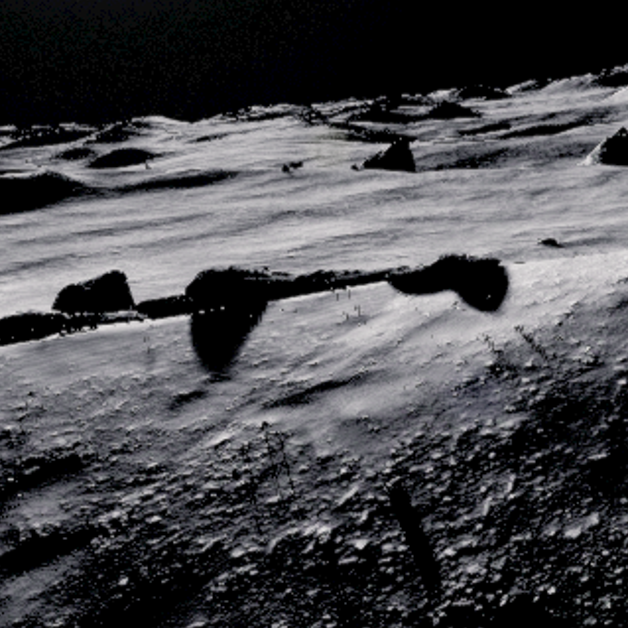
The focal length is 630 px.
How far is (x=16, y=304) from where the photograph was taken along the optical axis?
45201mm

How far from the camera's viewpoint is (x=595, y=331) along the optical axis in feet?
17.8

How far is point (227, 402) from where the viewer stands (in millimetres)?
6420

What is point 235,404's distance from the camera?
6364mm

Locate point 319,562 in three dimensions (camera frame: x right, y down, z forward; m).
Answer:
(0.06, 1.50, 4.03)

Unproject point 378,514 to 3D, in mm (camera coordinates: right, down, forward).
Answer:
(443, 1296, 4228)

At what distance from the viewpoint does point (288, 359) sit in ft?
23.3

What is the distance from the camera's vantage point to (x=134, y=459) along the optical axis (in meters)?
5.77

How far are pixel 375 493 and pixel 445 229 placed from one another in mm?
55089

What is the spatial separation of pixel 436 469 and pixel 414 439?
15.2 inches

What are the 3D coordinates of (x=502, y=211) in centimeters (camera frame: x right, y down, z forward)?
(1993, -1076, 6364)

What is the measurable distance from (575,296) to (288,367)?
311cm

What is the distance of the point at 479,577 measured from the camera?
359 cm

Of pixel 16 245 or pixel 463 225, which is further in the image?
pixel 16 245

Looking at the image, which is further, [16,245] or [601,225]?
[16,245]

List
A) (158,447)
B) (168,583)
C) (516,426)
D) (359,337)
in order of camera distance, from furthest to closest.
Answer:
(359,337), (158,447), (516,426), (168,583)

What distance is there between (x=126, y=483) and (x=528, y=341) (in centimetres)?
360

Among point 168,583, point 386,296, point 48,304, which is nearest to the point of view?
point 168,583

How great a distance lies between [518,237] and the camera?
50.1 m

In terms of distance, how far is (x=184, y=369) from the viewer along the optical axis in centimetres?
725

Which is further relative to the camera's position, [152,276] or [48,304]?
[152,276]

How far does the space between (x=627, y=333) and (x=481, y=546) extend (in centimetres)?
259

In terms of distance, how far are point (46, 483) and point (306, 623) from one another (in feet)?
9.63
